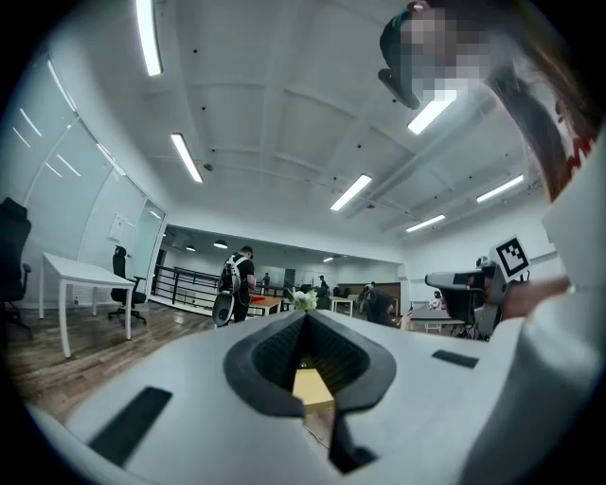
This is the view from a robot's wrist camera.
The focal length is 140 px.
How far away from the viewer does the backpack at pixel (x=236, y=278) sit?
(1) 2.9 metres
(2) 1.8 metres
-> 2
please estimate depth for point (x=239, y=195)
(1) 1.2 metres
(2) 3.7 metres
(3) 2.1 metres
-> 2
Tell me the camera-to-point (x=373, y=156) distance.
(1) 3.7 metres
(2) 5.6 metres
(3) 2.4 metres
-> 3
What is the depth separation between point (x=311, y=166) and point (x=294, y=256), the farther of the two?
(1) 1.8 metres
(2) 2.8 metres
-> 2
